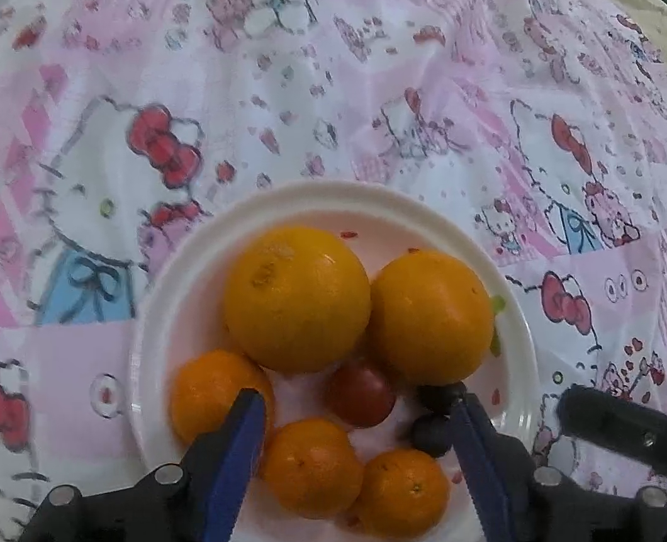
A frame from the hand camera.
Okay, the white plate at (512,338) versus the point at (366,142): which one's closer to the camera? the white plate at (512,338)
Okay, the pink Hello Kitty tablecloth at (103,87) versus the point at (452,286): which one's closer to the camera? the point at (452,286)
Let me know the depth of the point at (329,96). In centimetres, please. 21.8 cm
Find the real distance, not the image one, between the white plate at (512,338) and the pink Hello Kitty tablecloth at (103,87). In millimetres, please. 283 mm
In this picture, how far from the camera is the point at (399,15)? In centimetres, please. 28.8 cm
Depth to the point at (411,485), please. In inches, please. 5.5 in
